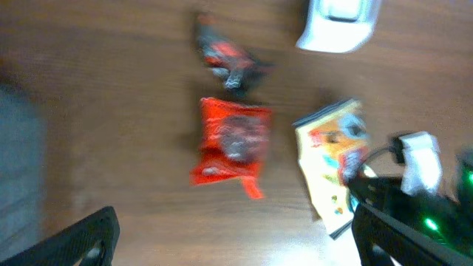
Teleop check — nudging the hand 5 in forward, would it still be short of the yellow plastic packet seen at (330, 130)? yep
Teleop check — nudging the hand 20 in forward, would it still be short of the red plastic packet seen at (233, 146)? nope
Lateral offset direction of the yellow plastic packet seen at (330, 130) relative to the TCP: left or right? right
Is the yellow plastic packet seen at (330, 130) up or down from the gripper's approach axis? down
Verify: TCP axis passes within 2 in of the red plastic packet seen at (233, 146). nope
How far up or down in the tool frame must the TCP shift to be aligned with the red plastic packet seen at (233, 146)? 3.9 in down
